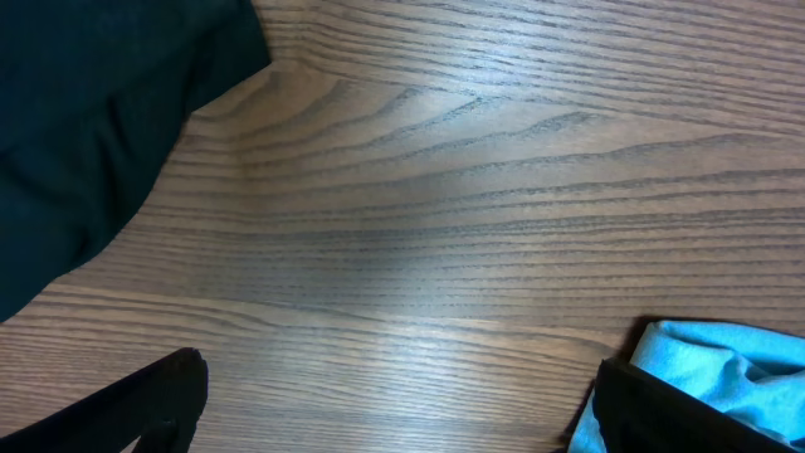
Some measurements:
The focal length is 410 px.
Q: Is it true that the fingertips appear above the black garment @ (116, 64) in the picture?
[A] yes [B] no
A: B
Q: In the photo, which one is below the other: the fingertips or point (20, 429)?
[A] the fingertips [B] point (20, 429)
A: B
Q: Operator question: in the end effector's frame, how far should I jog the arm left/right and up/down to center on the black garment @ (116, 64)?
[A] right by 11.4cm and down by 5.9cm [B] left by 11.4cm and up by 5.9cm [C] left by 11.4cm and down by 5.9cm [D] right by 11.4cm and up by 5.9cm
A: B
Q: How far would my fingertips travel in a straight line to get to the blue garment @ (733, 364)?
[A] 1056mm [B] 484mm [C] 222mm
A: C
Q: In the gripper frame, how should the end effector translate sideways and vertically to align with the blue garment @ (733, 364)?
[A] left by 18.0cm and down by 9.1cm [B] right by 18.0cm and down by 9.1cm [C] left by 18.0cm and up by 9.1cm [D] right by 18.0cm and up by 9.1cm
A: B
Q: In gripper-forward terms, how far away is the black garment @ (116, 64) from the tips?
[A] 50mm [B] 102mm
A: B
